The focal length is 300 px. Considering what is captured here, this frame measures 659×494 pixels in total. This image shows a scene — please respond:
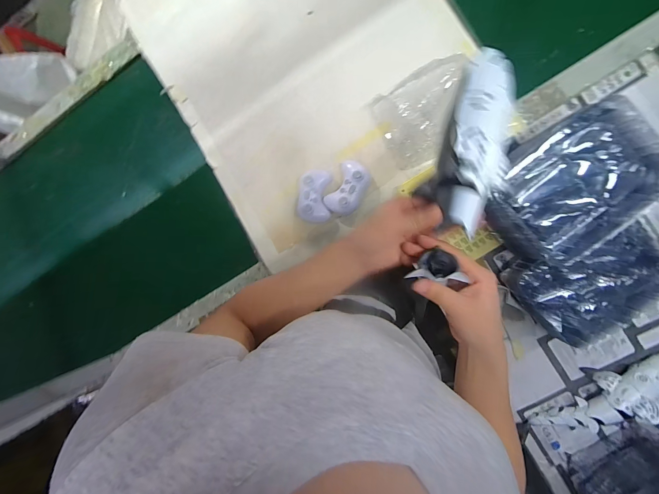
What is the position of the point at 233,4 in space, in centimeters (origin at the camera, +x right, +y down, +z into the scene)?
(-21.2, -53.9, 67.1)

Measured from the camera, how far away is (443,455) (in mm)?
219

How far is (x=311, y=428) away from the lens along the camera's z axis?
0.192m

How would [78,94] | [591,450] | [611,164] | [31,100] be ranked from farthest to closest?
[31,100] → [78,94] → [591,450] → [611,164]

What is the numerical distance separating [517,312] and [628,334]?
0.684ft

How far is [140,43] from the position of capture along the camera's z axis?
708 millimetres

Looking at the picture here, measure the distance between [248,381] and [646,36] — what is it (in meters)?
0.875

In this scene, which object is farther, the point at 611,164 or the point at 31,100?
the point at 31,100

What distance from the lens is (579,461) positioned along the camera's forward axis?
1.935ft

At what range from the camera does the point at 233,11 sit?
67.3cm

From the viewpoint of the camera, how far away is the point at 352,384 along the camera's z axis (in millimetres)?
226

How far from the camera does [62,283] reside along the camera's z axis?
2.614ft

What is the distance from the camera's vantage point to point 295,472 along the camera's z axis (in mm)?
171

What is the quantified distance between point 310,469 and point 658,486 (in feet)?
2.112

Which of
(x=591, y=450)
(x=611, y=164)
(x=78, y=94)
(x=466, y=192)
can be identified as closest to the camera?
(x=466, y=192)

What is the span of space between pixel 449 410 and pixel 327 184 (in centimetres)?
49.8

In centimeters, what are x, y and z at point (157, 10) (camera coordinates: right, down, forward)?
(-38.7, -53.3, 68.3)

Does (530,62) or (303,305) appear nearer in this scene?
(303,305)

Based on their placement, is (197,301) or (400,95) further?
(197,301)

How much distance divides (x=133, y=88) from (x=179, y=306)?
1.777 ft

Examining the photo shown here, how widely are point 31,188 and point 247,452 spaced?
3.467 ft

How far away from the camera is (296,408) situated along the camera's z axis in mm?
199

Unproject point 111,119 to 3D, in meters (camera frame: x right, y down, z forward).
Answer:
(-0.541, -0.316, 0.751)
